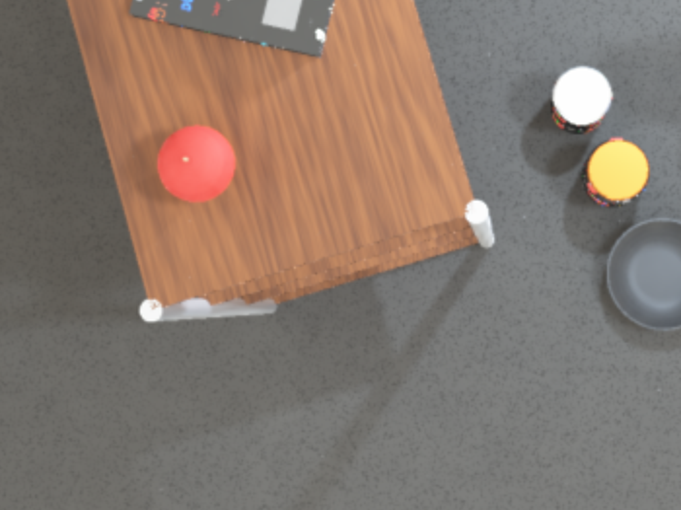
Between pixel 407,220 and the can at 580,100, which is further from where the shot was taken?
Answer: the can at 580,100
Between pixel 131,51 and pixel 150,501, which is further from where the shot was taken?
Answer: pixel 150,501
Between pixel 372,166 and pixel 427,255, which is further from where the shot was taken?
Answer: pixel 427,255
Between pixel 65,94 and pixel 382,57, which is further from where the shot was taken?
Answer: pixel 65,94
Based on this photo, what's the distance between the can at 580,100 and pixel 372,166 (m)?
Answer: 0.52 m
